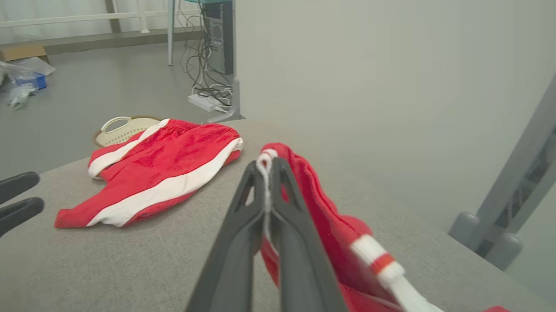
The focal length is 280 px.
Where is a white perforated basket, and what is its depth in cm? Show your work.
Location: (121, 128)
Endpoints: (94, 141), (146, 116)
Size in the image = sqrt((146 - 94)^2 + (141 - 116)^2) = 58 px
Real size ≈ 20.1 cm
Distance = focal length * real size / size in the image = 280 * 20.1 / 58 = 97.0 cm
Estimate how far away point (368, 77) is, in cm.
68.2
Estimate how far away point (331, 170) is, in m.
0.474
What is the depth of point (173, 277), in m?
0.284
